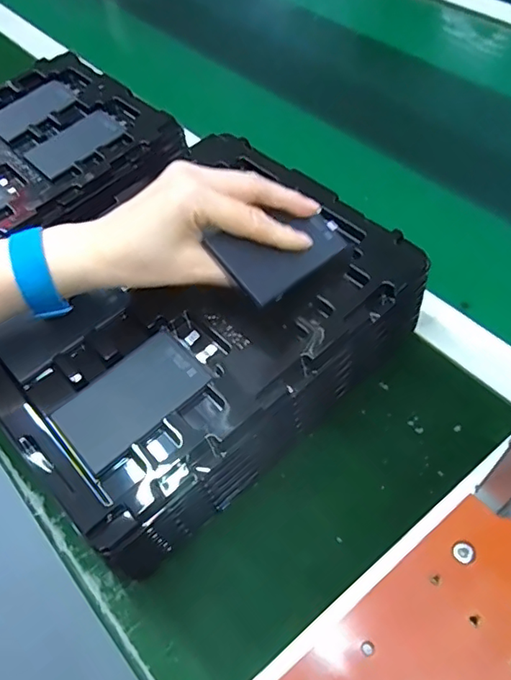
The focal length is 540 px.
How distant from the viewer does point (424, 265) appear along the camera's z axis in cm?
36.2

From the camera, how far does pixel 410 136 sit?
3.001ft

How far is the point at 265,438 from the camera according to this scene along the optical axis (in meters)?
0.358

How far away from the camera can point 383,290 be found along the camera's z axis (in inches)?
13.88

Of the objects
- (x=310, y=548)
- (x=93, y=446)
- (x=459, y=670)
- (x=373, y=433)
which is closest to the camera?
(x=459, y=670)

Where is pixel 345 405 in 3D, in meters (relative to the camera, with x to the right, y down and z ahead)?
(0.067, 0.049, 0.402)

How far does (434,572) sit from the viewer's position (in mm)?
230

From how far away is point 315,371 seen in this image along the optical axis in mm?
336

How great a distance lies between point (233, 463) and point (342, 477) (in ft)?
0.252

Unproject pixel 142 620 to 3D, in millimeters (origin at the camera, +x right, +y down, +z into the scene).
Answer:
(-69, 172, 331)

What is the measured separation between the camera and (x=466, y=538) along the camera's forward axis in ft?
0.771

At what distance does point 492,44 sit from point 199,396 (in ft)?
3.608

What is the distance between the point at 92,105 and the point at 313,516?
0.445m

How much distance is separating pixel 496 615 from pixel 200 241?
0.798 ft

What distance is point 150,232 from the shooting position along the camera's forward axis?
1.050 ft

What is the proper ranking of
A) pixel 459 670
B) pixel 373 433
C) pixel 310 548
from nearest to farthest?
pixel 459 670 < pixel 310 548 < pixel 373 433

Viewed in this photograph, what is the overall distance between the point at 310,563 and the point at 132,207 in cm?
24.7

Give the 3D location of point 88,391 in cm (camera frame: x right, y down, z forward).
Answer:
(-10.3, 3.2, 33.3)

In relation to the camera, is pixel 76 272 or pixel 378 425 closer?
pixel 76 272

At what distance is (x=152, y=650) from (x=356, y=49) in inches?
34.94

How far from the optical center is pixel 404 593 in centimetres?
22.7

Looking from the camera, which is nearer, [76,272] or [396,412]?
[76,272]

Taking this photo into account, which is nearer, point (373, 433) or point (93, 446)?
point (93, 446)
